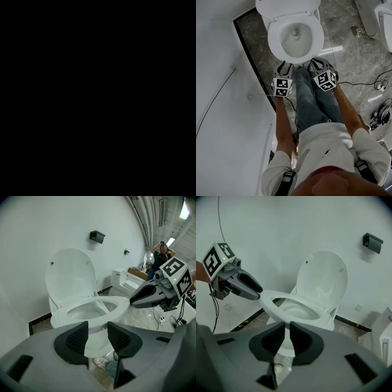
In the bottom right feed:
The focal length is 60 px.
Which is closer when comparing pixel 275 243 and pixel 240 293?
pixel 240 293

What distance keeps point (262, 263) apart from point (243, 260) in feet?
0.812

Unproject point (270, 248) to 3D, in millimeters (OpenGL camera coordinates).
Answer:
(-303, 629, -619)

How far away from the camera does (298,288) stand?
0.531 m

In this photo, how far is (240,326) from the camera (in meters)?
0.521

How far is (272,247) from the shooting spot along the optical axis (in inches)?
25.17

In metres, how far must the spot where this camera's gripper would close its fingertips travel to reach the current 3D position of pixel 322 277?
0.399

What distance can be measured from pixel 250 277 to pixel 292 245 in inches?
30.56

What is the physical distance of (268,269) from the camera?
0.724 metres

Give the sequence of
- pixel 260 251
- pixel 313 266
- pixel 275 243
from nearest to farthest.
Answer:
pixel 313 266 < pixel 260 251 < pixel 275 243

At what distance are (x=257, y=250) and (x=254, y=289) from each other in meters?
0.641

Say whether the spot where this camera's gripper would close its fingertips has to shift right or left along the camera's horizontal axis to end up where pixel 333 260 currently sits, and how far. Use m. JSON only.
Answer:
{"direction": "right", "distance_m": 0.274}

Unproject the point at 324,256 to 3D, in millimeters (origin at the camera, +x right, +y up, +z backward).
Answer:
(211, 248, -327)

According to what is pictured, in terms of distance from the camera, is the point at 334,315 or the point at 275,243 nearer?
the point at 334,315

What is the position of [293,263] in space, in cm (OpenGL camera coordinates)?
(0.5, 43.4, -75.7)

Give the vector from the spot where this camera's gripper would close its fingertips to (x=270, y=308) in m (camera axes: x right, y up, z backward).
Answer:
(-0.037, 0.015, -0.028)

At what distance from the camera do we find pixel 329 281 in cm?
36.3

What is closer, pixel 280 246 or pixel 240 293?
pixel 240 293

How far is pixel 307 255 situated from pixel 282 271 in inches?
19.38

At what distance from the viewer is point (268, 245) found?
0.577 m

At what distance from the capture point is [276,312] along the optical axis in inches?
5.12

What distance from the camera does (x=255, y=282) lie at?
0.572 ft

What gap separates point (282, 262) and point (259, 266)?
0.387 meters

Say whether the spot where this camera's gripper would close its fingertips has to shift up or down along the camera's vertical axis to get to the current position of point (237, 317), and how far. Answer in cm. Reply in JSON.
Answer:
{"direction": "down", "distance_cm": 25.1}

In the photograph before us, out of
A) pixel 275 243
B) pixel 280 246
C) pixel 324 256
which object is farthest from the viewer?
pixel 280 246

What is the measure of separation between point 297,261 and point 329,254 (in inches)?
19.27

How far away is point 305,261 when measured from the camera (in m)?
0.418
